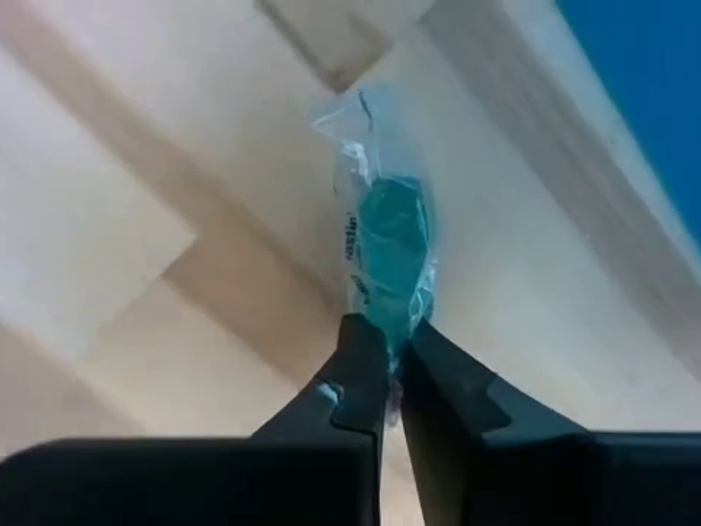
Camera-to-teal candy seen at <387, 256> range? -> 10 cm
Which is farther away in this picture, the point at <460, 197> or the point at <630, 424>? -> the point at <630, 424>
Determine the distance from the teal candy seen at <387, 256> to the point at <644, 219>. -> 8 cm
